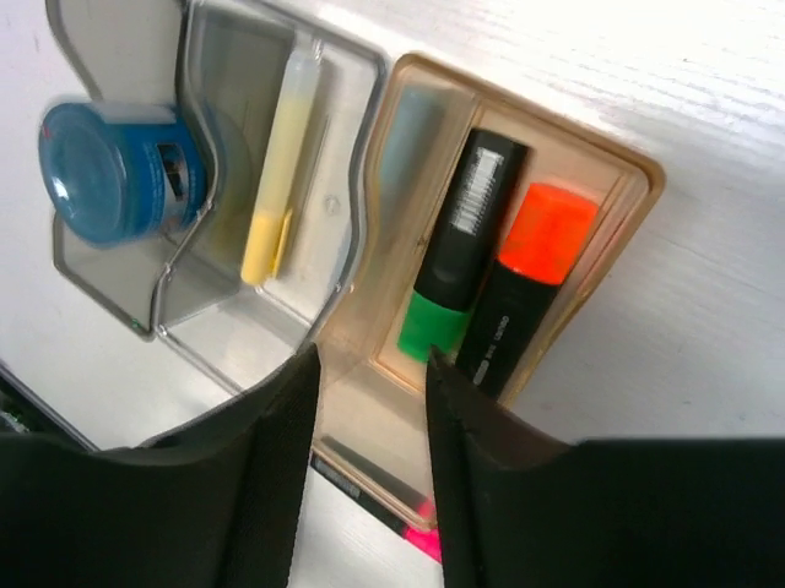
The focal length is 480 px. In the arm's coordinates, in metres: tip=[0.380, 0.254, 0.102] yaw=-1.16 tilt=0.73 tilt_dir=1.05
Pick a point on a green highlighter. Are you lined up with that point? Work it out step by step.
Green highlighter: at (461, 245)
Spot straight below the gripper: (449, 298)
Error right in the picture ≈ 0.004 m
Error up in the picture ≈ 0.023 m
Picture right, in the arm's axes = (cos(yaw), sin(yaw)) = (cos(-1.16), sin(-1.16)) = (0.399, -0.917)
Picture up, in the arm's axes = (-sin(yaw), cos(yaw)) = (0.917, 0.399)
Move = error right × picture right + error up × picture up = 0.004 × (0.399, -0.917) + 0.023 × (0.917, 0.399) = (0.023, 0.006) m
Target = tip + move = (0.380, 0.254) + (0.023, 0.006) = (0.403, 0.260) m
Length of the move = √(0.023² + 0.006²) = 0.024 m
Lined up (within 0.02 m)? 0.024 ≥ 0.02, so no
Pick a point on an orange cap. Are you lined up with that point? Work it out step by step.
Orange cap: at (555, 219)
Spot straight below the gripper: (449, 298)
Error right in the picture ≈ 0.039 m
Error up in the picture ≈ 0.037 m
Picture right, in the arm's axes = (cos(yaw), sin(yaw)) = (cos(-1.16), sin(-1.16)) = (0.399, -0.917)
Picture up, in the arm's axes = (-sin(yaw), cos(yaw)) = (0.917, 0.399)
Move = error right × picture right + error up × picture up = 0.039 × (0.399, -0.917) + 0.037 × (0.917, 0.399) = (0.049, -0.021) m
Target = tip + move = (0.380, 0.254) + (0.049, -0.021) = (0.429, 0.233) m
Length of the move = √(0.049² + (-0.021)²) = 0.053 m
Lined up (within 0.02 m)? 0.053 ≥ 0.02, so no
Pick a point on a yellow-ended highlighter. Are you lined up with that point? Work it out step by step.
Yellow-ended highlighter: at (271, 221)
Spot straight below the gripper: (449, 298)
Error right in the picture ≈ -0.096 m
Error up in the picture ≈ 0.025 m
Picture right, in the arm's axes = (cos(yaw), sin(yaw)) = (cos(-1.16), sin(-1.16)) = (0.399, -0.917)
Picture up, in the arm's axes = (-sin(yaw), cos(yaw)) = (0.917, 0.399)
Move = error right × picture right + error up × picture up = -0.096 × (0.399, -0.917) + 0.025 × (0.917, 0.399) = (-0.015, 0.098) m
Target = tip + move = (0.380, 0.254) + (-0.015, 0.098) = (0.365, 0.352) m
Length of the move = √((-0.015)² + 0.098²) = 0.099 m
Lined up (within 0.02 m)? 0.099 ≥ 0.02, so no
